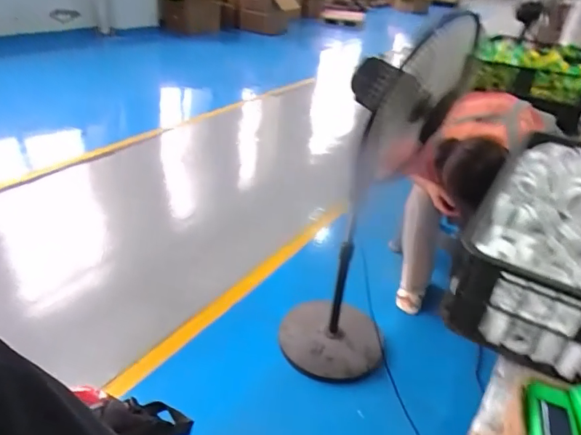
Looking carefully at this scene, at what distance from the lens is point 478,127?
4.344 feet

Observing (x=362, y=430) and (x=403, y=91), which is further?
(x=362, y=430)

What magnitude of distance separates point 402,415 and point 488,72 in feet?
5.593

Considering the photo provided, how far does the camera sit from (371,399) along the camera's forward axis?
140.0 cm

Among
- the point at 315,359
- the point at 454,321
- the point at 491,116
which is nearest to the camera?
the point at 454,321

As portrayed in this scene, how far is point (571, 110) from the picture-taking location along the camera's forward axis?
6.714 ft

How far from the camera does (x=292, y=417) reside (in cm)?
149.9

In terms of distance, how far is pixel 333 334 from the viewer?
5.221 feet

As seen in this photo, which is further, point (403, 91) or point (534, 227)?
point (403, 91)

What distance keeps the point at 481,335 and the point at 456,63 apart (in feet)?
1.883

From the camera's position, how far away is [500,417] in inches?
20.53

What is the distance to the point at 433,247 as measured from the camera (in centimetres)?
187.4

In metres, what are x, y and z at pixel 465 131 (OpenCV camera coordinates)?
(0.506, -0.249, 1.321)

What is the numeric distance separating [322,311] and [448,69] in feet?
3.551

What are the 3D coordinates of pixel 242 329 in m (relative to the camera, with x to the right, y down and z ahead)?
(-0.178, 0.414, 1.680)

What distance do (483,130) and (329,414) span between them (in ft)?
3.232

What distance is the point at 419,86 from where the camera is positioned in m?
0.965

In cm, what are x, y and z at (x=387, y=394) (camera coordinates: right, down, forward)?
(29.7, 54.1, 139.5)

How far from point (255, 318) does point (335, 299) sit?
34.6cm

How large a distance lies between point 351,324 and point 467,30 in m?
1.071

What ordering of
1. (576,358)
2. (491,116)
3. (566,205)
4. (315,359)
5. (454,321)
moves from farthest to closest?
(315,359)
(491,116)
(566,205)
(454,321)
(576,358)

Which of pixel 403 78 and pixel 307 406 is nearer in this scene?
pixel 403 78

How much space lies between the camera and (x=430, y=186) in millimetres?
1568
